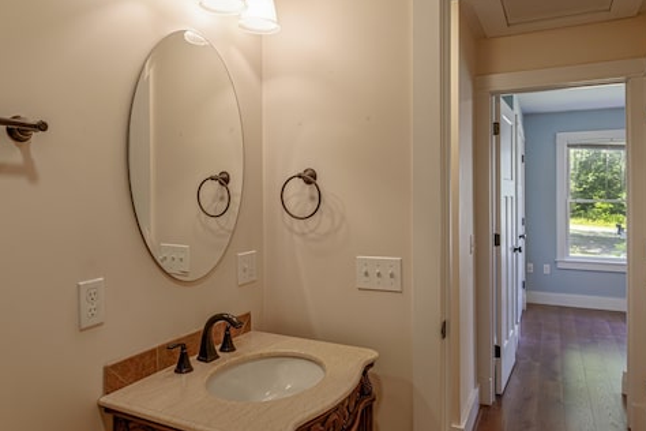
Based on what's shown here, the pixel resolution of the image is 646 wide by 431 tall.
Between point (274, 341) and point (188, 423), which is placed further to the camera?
point (274, 341)

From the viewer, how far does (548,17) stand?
107 inches

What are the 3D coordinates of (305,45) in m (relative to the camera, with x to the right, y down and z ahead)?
(-0.07, -0.65, 1.70)

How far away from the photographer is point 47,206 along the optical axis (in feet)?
3.35

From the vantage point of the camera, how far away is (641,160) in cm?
274

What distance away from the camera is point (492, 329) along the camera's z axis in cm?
315

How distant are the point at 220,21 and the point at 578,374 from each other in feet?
12.3

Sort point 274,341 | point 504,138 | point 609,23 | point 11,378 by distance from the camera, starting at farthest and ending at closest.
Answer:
point 504,138 > point 609,23 > point 274,341 > point 11,378

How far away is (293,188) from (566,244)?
17.0 ft

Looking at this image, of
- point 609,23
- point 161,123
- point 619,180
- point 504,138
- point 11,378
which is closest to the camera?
point 11,378

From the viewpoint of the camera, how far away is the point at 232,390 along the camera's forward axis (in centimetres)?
139

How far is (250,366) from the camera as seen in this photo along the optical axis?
4.85 ft

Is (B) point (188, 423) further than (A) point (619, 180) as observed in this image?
No

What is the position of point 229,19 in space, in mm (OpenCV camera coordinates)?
(-344, -719, 1627)

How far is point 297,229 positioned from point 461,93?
4.40 feet

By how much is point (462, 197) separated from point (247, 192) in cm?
135

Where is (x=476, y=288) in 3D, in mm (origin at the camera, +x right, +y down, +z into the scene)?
(1014, 480, 3085)

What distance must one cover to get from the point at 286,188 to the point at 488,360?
6.95 ft

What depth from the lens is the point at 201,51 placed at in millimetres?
1494

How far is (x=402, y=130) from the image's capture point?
1561 millimetres

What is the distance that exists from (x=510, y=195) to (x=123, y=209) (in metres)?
3.25

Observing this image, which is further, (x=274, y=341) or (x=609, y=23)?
(x=609, y=23)

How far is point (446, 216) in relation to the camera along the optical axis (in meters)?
1.56
